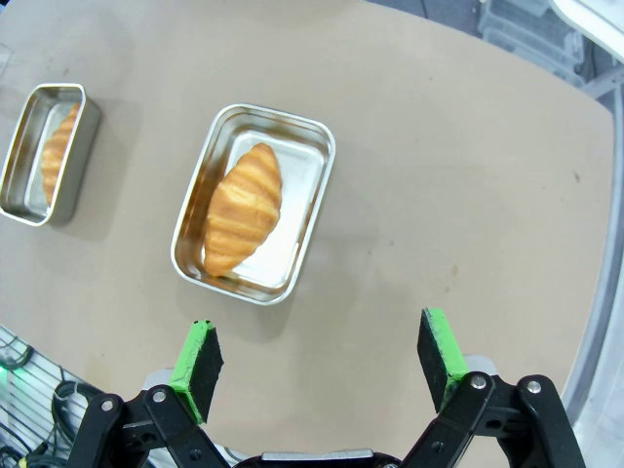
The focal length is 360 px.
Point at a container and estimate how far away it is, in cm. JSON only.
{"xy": [302, 141], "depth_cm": 38.2}
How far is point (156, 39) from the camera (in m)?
0.399
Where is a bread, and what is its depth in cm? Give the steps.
Pixel: (244, 210)
Opposite edges: (204, 255), (278, 168)
Apparent span = sqrt((278 - 204)**2 + (255 - 168)**2) = 114 px
True span ~ 11.7 cm
Depth = focal length * true span / apparent span = 360 * 11.7 / 114 = 36.9 cm
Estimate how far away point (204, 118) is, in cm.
39.1
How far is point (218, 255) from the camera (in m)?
0.352
